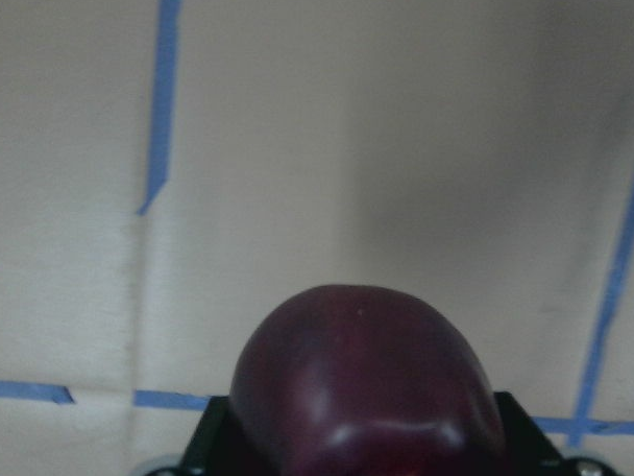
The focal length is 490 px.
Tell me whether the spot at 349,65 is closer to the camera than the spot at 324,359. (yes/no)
no

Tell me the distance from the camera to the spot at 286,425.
12.2 cm

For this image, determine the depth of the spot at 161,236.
24.1 cm

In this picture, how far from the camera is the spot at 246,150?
23.3 cm

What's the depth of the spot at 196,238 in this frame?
24.2 cm

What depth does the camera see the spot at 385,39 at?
22.5 cm

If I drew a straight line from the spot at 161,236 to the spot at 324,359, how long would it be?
14.1 cm

